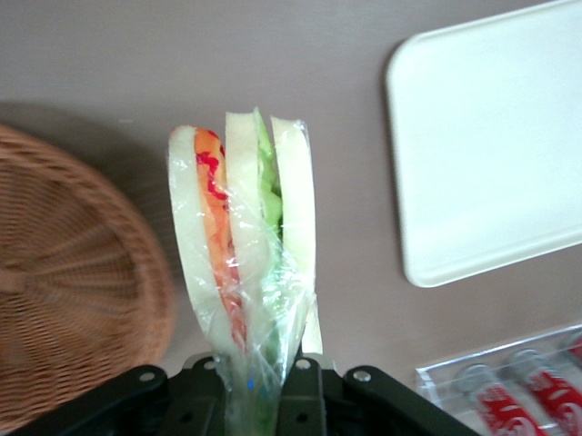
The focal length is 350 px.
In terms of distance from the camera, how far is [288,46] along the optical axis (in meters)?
0.289

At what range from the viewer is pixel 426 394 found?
0.494m

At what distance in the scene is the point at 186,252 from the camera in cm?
11.1

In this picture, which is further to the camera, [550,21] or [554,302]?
[554,302]

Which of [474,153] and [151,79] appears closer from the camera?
[151,79]

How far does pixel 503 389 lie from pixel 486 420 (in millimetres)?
45

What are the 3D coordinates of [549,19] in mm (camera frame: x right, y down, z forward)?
(228, -181, 314)

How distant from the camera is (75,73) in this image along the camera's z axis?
0.271 m

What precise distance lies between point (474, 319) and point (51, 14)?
53.3cm

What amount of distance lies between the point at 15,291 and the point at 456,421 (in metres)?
0.373

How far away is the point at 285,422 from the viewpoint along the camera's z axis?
0.083m

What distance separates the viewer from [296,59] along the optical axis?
295 millimetres

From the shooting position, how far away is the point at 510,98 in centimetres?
33.8

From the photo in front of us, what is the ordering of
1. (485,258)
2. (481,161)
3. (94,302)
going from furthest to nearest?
(485,258) → (481,161) → (94,302)

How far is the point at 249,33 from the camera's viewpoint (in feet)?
0.921

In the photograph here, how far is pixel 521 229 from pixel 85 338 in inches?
19.27

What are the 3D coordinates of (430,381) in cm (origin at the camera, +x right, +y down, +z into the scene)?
(18.9, 22.0, 48.4)

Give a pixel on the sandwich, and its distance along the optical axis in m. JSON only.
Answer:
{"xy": [245, 262], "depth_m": 0.108}

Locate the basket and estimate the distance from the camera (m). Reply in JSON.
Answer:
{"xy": [73, 300], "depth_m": 0.334}
